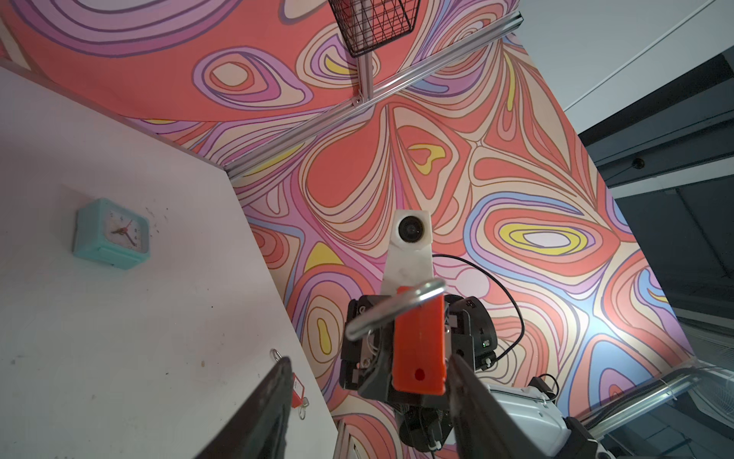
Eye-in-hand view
(1) How far is the teal clock displaced sideways from the gripper fingers?
1. right 28.2cm 2. left 28.2cm
Solution: 2
(2) How far is it, along the gripper's heading, from the fingertips to the teal clock?
1. 29.0cm 2. 18.8cm 3. 44.8cm 4. 12.2cm
Solution: 2
